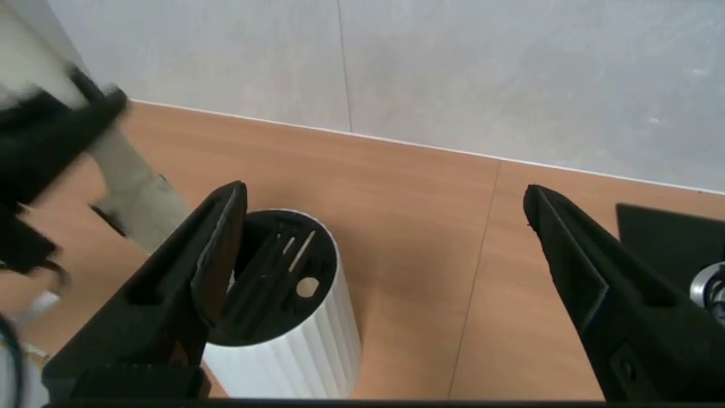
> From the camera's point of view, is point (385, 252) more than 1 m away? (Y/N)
N
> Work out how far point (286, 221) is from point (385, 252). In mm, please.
~247 mm
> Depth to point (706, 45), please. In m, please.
~0.489 m
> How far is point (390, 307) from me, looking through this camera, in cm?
~50.0 cm
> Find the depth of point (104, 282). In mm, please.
~576 mm
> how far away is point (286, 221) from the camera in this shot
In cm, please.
~35.9 cm
